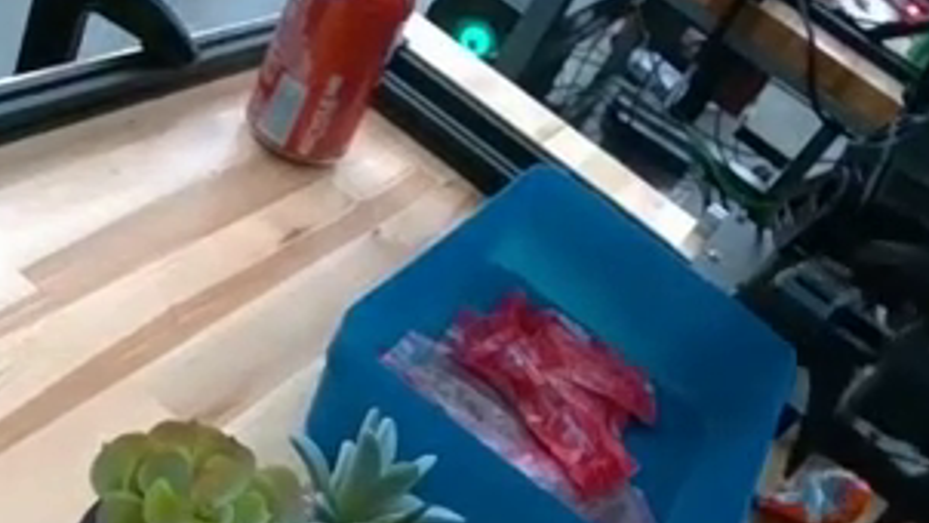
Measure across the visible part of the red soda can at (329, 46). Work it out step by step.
Real size ≈ 6.2 cm
Edge pixels: (277, 24), (382, 69)
Apparent size = sqrt((382 - 277)^2 + (69 - 24)^2) = 114 px
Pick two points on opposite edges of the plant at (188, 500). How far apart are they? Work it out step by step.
Real size ≈ 6.2 cm
Edge pixels: (95, 513), (300, 486)
Apparent size = sqrt((300 - 95)^2 + (513 - 486)^2) = 207 px
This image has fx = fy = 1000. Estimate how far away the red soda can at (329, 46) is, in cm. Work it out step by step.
Depth = focal length * real size / apparent size = 1000 * 6.2 / 114 = 54.4 cm
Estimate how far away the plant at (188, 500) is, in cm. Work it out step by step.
Depth = focal length * real size / apparent size = 1000 * 6.2 / 207 = 30.0 cm
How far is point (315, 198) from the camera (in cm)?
57.8
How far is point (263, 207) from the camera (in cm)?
54.9
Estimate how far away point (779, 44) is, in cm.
150.2
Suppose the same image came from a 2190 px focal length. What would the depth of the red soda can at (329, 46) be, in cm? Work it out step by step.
Depth = focal length * real size / apparent size = 2190 * 6.2 / 114 = 119.1 cm
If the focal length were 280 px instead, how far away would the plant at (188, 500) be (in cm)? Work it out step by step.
Depth = focal length * real size / apparent size = 280 * 6.2 / 207 = 8.4 cm
